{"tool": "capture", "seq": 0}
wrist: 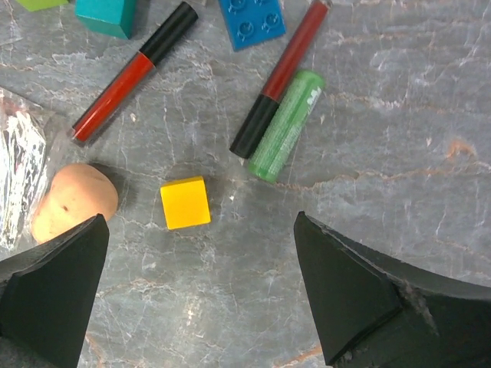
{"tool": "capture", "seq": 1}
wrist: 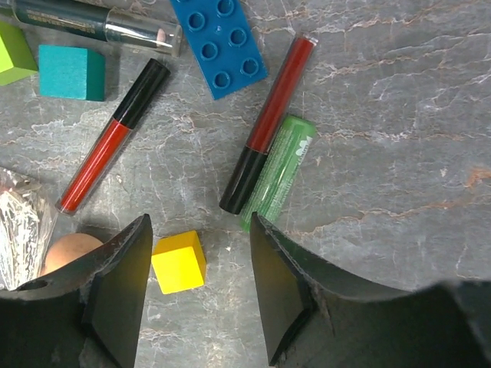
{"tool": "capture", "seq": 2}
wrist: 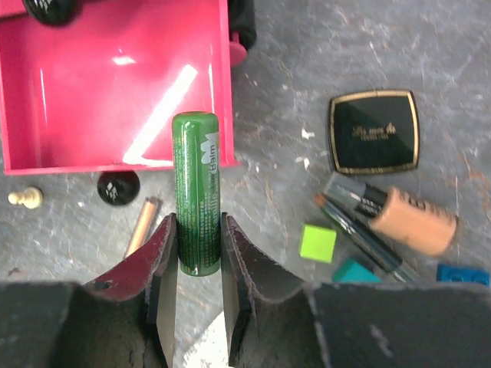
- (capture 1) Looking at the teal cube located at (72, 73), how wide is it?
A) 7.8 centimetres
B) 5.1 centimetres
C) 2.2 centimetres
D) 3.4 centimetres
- D
